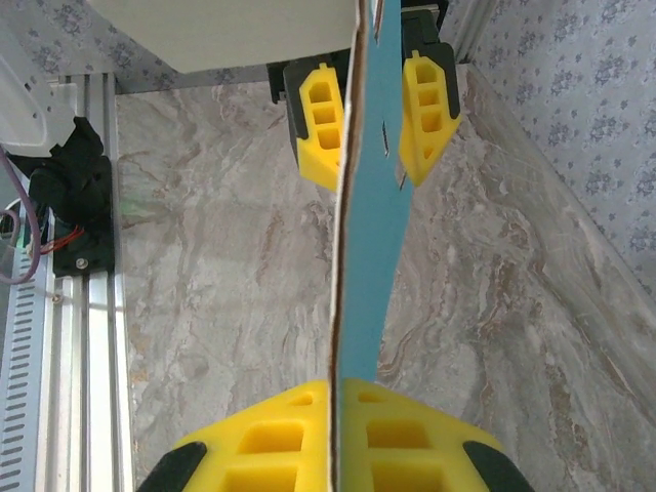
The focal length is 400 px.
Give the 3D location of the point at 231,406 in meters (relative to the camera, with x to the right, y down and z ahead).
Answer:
(-0.110, 0.179, 0.447)

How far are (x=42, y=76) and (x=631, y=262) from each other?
32.53 inches

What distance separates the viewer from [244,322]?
50.1 centimetres

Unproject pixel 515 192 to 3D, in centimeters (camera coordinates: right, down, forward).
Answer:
(31.5, -9.2, 67.5)

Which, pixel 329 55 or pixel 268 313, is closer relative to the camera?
pixel 329 55

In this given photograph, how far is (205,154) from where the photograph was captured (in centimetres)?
64.1

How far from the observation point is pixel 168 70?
0.740 m

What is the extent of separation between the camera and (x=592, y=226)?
0.658m

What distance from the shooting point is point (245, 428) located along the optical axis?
2.73 inches

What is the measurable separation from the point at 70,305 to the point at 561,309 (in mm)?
651

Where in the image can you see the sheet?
(374, 256)

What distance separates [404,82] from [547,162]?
0.646 m

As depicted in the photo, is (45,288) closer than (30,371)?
No

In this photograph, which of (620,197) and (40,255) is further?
(620,197)

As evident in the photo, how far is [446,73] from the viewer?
20.5 cm

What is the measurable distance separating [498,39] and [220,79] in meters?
0.564

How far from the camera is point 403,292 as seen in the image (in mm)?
550

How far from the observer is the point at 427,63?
0.662ft
